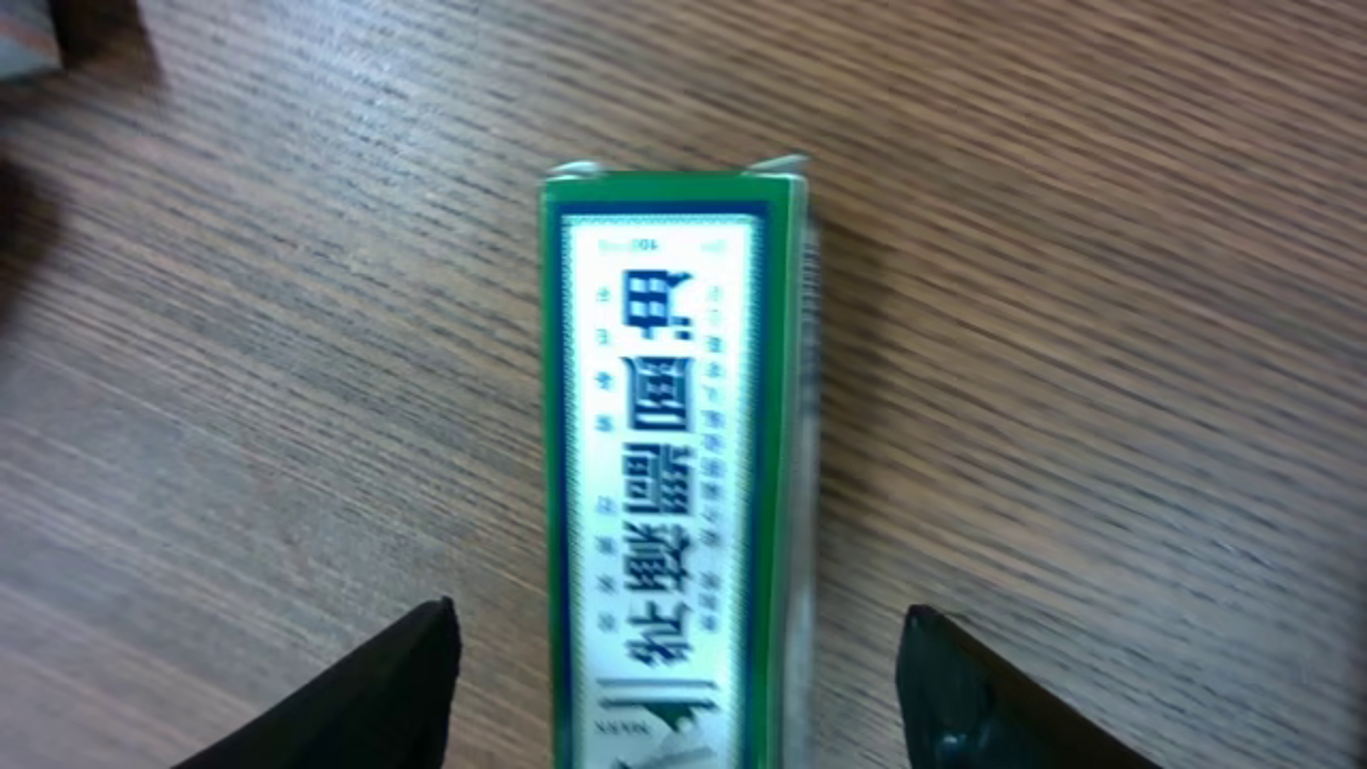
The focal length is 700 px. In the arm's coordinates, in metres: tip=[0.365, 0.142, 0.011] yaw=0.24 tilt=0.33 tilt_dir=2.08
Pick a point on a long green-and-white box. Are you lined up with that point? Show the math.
Long green-and-white box: at (682, 471)
Where the gripper would land: (675, 637)
Error right in the picture ≈ 0.002 m
Error up in the picture ≈ 0.024 m
Picture right, in the arm's axes = (cos(yaw), sin(yaw)) = (cos(0.24), sin(0.24)) = (0.971, 0.238)
Picture up, in the arm's axes = (-sin(yaw), cos(yaw)) = (-0.238, 0.971)
Move = error right * picture right + error up * picture up = 0.002 * (0.971, 0.238) + 0.024 * (-0.238, 0.971) = (-0.004, 0.024) m
Target = tip + move = (0.365, 0.142) + (-0.004, 0.024) = (0.361, 0.166) m
Length of the move = sqrt((-0.004)^2 + 0.024^2) = 0.024 m
Lined up (within 0.02 m)? 0.024 >= 0.02, so no
